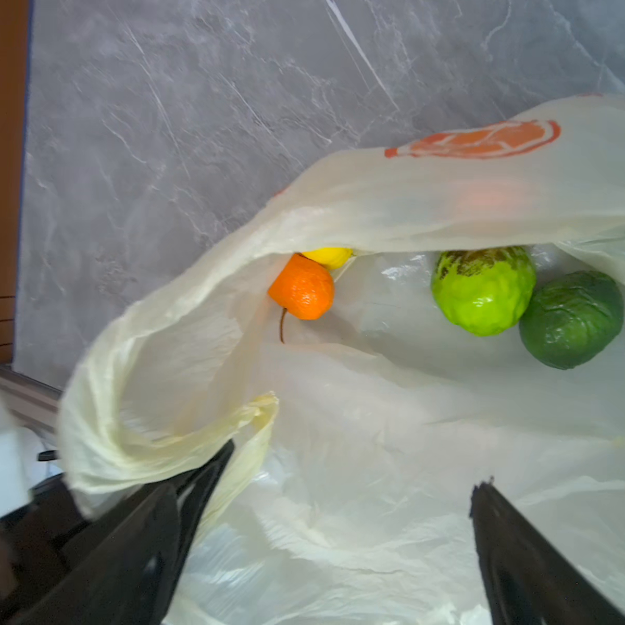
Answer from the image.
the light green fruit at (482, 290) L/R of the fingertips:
right
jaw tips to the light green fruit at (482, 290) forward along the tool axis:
16.6 centimetres
